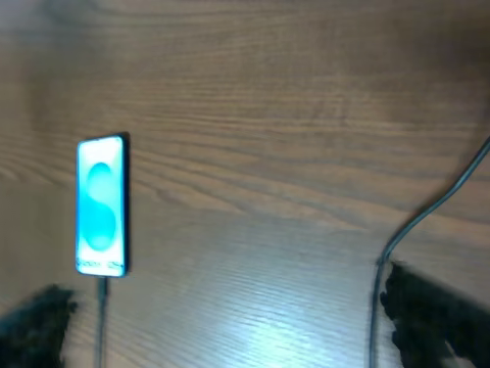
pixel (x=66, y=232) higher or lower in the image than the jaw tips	higher
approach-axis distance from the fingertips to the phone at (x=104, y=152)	29 cm
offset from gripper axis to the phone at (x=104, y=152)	left 13 cm, down 6 cm
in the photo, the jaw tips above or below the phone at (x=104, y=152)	below
